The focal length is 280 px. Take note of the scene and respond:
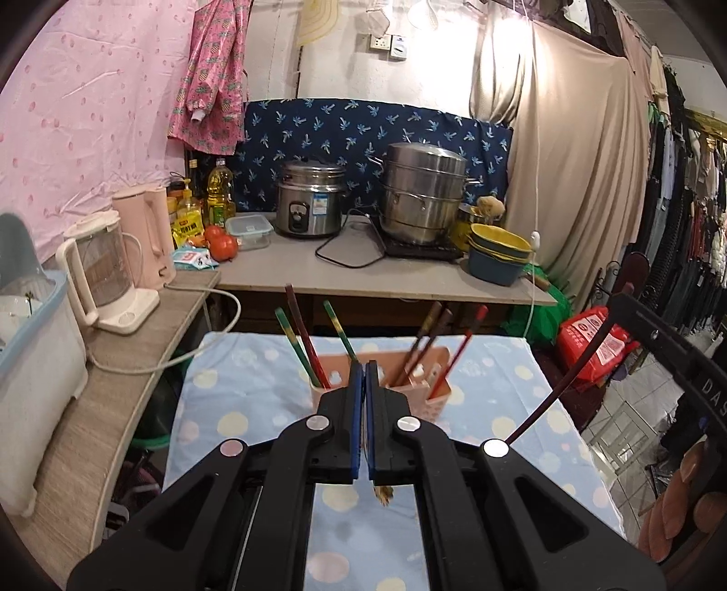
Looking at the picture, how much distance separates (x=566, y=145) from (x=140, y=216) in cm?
150.1

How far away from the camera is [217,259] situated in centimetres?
73.0

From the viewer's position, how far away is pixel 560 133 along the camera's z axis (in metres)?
0.83

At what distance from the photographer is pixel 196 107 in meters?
0.68

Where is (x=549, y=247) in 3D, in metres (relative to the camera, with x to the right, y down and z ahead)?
(0.899, -0.233, 1.131)

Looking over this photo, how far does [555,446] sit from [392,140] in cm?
115.4

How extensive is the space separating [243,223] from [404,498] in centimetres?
88.1

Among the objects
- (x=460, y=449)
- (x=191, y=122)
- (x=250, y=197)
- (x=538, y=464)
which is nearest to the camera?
(x=460, y=449)

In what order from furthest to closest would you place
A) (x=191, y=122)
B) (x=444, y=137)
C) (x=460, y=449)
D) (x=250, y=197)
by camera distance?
(x=250, y=197) > (x=444, y=137) > (x=191, y=122) > (x=460, y=449)

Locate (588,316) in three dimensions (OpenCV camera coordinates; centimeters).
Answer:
(100.8, 9.5, 95.8)

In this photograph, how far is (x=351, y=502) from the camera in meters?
0.29

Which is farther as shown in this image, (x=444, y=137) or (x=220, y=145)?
(x=444, y=137)

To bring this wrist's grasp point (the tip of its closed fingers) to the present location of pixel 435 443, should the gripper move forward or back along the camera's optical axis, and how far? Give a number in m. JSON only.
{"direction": "back", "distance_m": 0.064}

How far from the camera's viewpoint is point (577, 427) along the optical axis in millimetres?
706

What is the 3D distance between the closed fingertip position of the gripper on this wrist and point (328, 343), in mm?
447

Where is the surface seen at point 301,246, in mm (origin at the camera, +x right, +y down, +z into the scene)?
(-206, -160, 898)

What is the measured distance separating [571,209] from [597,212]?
0.521 feet

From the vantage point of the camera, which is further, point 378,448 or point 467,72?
point 467,72

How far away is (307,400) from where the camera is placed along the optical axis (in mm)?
438

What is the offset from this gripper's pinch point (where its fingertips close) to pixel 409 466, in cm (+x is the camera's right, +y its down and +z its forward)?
(1.2, 1.1, -6.7)

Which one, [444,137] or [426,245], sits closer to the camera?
[426,245]

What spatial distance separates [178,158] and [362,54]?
0.90m

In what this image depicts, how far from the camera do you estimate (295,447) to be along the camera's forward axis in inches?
2.56

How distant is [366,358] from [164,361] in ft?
1.14

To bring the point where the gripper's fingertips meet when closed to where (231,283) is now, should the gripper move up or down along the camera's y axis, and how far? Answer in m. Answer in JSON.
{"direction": "up", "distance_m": 0.064}

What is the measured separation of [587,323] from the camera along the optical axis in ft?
3.03

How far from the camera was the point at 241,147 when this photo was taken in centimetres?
99.3
